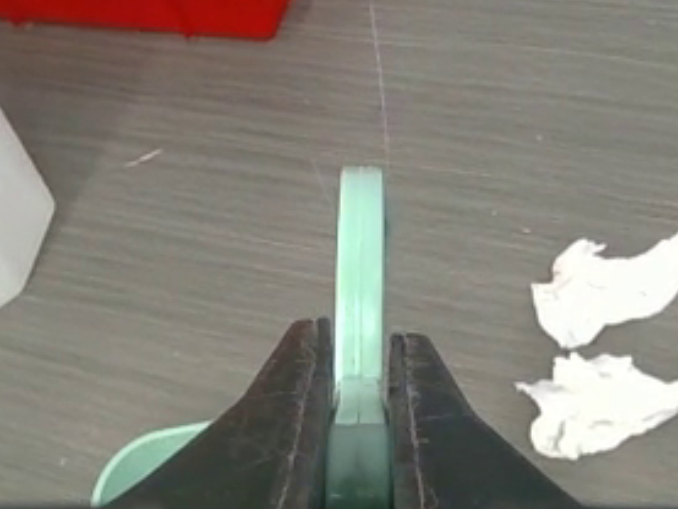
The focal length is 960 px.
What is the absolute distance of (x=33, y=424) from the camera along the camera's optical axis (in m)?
0.556

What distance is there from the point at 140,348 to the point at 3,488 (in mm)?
106

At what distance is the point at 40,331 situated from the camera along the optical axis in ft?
1.923

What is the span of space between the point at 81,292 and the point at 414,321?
0.209 metres

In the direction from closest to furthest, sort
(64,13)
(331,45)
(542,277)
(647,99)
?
(542,277) < (647,99) < (331,45) < (64,13)

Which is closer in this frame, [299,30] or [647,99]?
[647,99]

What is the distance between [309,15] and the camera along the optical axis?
2.162 feet

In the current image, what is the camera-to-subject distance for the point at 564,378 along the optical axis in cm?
48.4

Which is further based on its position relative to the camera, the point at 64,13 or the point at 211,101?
the point at 64,13

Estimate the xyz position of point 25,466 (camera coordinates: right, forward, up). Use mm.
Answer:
(-175, 545, -118)

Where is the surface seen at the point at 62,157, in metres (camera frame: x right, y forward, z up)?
(-0.186, 0.650, 0.065)

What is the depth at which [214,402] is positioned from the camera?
0.535 meters

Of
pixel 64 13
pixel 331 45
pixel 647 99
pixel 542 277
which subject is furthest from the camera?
pixel 64 13

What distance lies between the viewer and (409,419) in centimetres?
10.2

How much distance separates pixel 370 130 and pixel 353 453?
1.646 ft

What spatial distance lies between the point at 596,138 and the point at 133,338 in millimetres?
296

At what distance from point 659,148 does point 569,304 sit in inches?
4.51

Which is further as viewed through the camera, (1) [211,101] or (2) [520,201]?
(1) [211,101]

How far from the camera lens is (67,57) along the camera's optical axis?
69.5 centimetres

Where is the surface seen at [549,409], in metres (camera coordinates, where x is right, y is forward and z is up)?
(0.106, 0.478, -0.078)

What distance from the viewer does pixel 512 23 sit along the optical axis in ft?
2.010

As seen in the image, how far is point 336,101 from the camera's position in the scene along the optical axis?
61.6 centimetres
